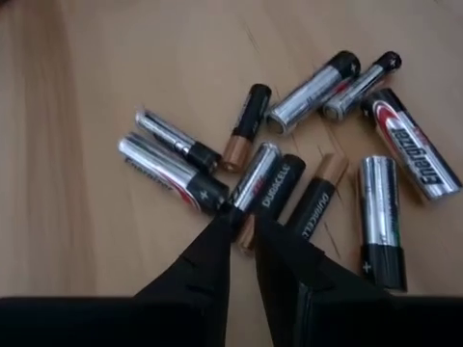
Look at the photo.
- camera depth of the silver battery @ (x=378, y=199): 11.1cm.
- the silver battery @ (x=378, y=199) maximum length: 3.3cm.
